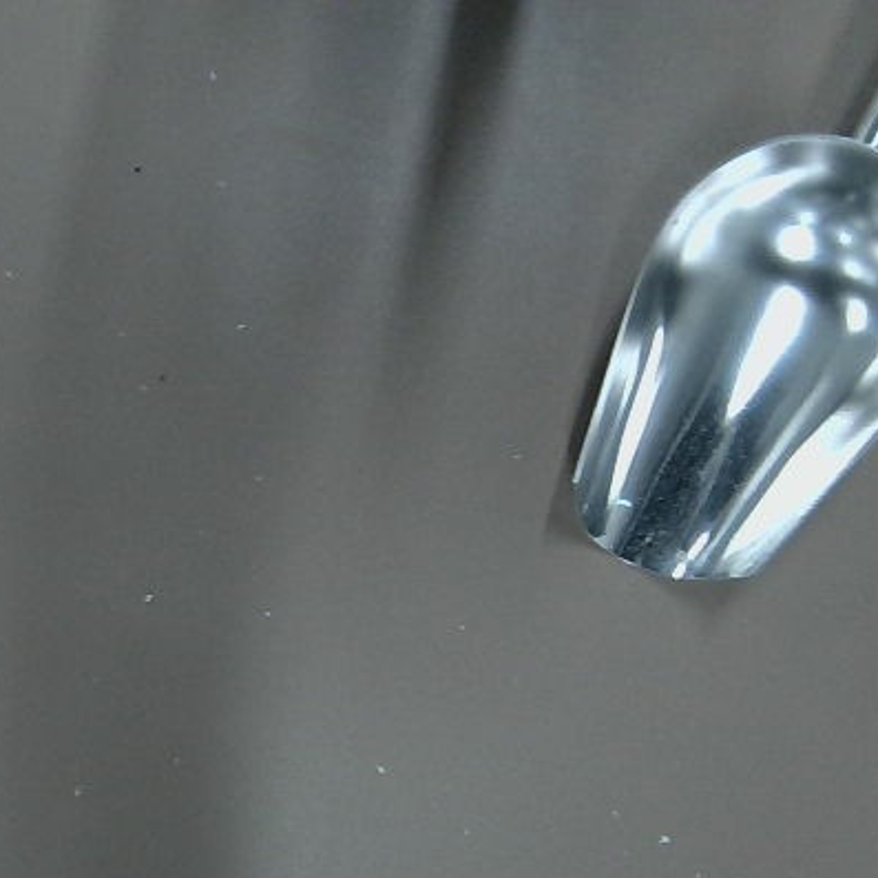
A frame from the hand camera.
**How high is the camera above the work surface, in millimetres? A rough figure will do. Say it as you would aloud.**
three hundred sixty-seven millimetres

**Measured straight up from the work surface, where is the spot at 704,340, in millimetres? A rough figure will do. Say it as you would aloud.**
twenty-six millimetres

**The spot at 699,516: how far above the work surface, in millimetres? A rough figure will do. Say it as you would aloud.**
nineteen millimetres

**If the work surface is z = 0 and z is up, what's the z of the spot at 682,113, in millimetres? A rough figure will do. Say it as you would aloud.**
zero millimetres

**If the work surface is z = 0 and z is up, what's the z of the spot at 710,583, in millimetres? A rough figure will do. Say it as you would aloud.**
zero millimetres

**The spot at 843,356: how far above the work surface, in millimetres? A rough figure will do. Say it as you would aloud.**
thirty millimetres

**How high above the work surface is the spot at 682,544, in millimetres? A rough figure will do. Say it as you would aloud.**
seventeen millimetres

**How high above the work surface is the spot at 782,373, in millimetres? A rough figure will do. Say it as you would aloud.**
twenty-six millimetres

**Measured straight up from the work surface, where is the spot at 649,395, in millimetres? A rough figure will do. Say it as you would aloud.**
twenty-three millimetres

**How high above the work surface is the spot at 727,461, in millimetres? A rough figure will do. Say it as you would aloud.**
twenty-three millimetres

